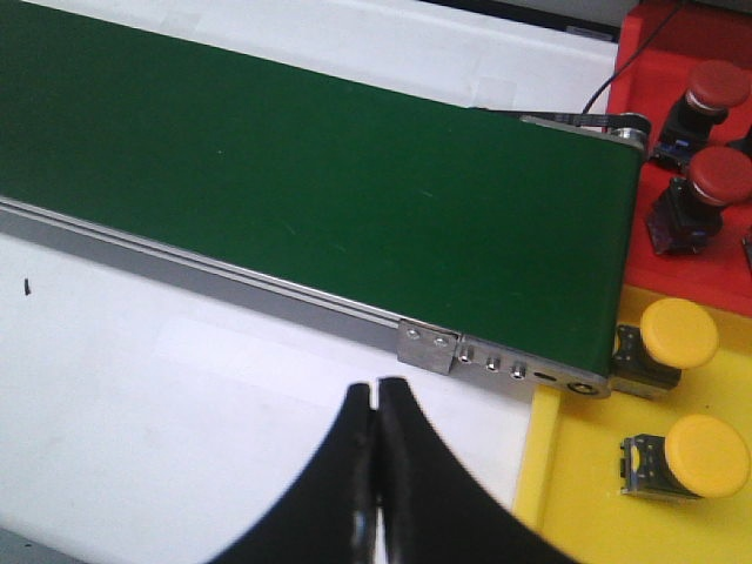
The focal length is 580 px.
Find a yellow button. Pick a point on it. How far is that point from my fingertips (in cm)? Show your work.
Where the fingertips would meet: at (386, 427), depth ≈ 11.7 cm
Yellow button: at (706, 451), depth ≈ 27.0 cm
Forward = object depth - fingertip depth = 27.0 - 11.7 = 15.3 cm
Right of the fingertips ≈ 15.2 cm
Down from the fingertips ≈ 5.3 cm
Straight-line distance = sqrt(forward^2 + right^2 + down^2) = sqrt(15.3^2 + 15.2^2 + 5.3^2) = 22.2 cm
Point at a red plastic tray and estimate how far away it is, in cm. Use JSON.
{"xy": [713, 279], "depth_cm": 39.0}
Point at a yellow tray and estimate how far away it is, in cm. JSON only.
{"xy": [570, 499], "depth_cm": 33.3}
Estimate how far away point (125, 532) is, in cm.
33.2
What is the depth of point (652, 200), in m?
0.418
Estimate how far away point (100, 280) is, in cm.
40.2
